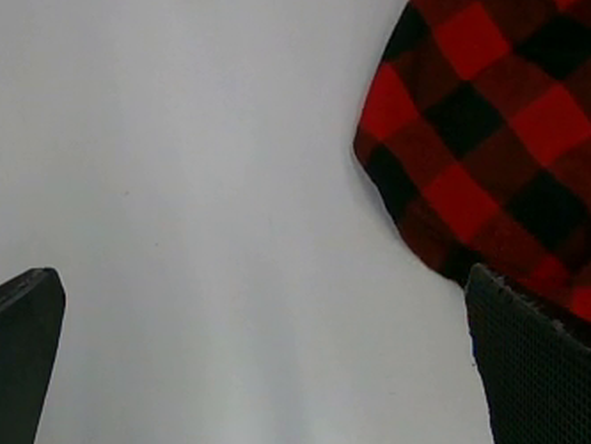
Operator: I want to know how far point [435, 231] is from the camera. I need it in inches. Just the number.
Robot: 16.3
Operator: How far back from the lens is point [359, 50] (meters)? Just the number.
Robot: 0.466
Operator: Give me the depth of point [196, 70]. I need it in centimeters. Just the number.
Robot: 44.1
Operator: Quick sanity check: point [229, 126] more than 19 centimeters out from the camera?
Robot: Yes
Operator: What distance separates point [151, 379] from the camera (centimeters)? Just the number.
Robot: 36.8
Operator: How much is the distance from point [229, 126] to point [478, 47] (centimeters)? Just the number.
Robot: 16.0
